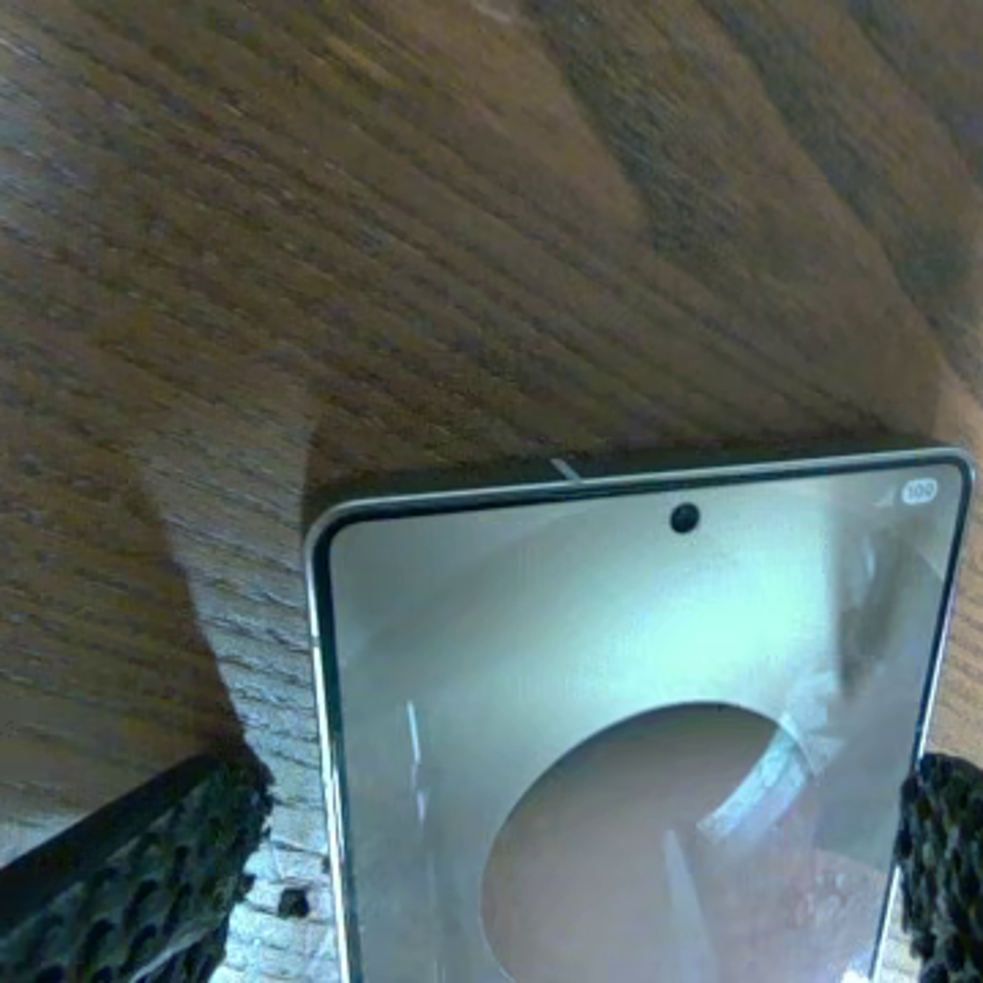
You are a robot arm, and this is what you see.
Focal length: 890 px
<question>Tool tip moves 0.02 m along its heading. Still short of the phone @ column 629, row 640 afterwards? (yes/no)</question>
<answer>no</answer>
<question>left/right + up/down from the gripper's centerline to the phone
Use meters. Tell me briefly.</question>
<answer>Correction is 0.007 m to the right and 0.015 m up.</answer>
